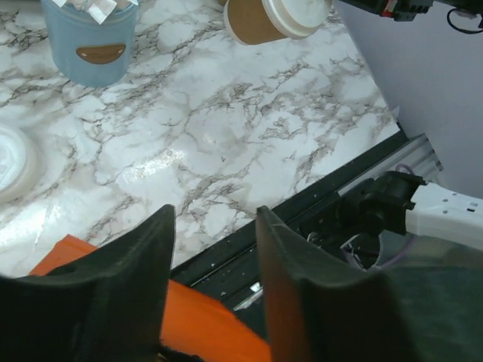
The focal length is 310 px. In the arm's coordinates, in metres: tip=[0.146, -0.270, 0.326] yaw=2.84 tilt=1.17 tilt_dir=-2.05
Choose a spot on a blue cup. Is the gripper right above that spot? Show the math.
Blue cup: pixel (92, 53)
Where the gripper would land: (136, 241)
Offset right in the picture ≈ -0.078 m
Offset up in the picture ≈ 0.214 m
Picture right, in the arm's axes = (cos(yaw), sin(yaw)) = (cos(2.84), sin(2.84)) = (-0.955, 0.297)
Picture up, in the arm's axes = (-sin(yaw), cos(yaw)) = (-0.297, -0.955)
Move = offset right · picture right + offset up · picture up = -0.078 · (-0.955, 0.297) + 0.214 · (-0.297, -0.955) = (0.011, -0.228) m
Target = tip + move = (0.146, -0.270) + (0.011, -0.228) = (0.157, -0.498) m
Distance to move = √(0.011² + (-0.228)²) = 0.228 m
Lined up (within 0.02 m)? 0.228 ≥ 0.02, so no
